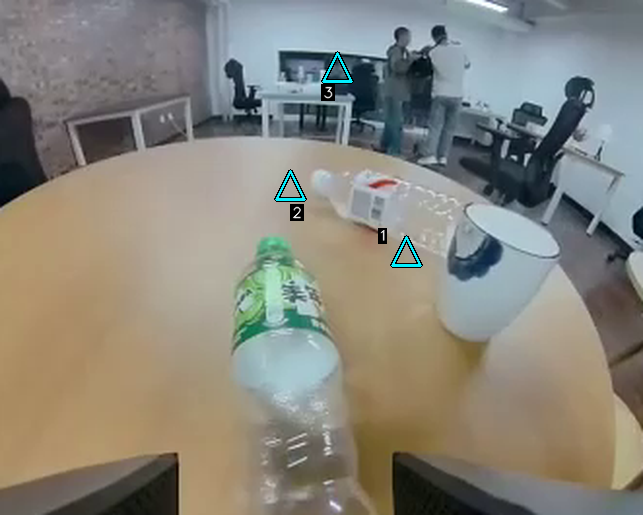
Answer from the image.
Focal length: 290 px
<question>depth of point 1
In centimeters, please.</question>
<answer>34.1 cm</answer>
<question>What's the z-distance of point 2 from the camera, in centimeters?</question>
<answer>49.0 cm</answer>
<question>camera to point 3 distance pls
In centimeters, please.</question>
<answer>518.2 cm</answer>
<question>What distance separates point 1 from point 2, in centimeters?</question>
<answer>23.9 cm</answer>
